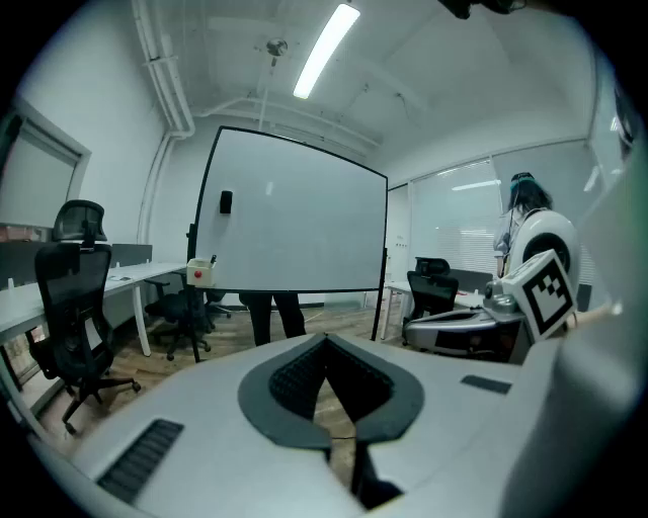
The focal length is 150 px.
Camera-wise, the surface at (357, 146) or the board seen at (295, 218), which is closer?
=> The board seen at (295, 218)
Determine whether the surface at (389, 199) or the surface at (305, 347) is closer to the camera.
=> The surface at (305, 347)
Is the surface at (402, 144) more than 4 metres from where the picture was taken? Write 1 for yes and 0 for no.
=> 0
